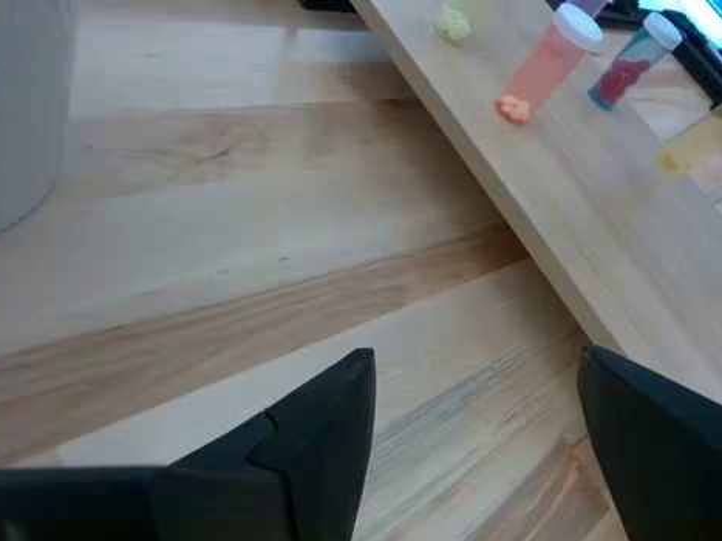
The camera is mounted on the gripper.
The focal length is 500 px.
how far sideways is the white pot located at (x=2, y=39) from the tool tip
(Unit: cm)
Just about 12.1 cm to the left.

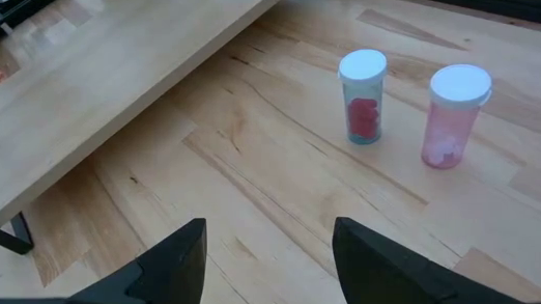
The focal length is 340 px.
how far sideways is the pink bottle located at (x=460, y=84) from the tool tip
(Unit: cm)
Just about 10.1 cm to the right.

